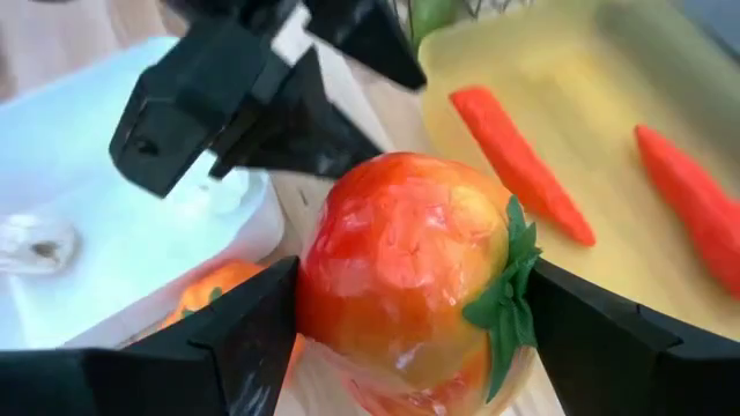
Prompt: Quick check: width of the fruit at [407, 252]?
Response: 44 mm

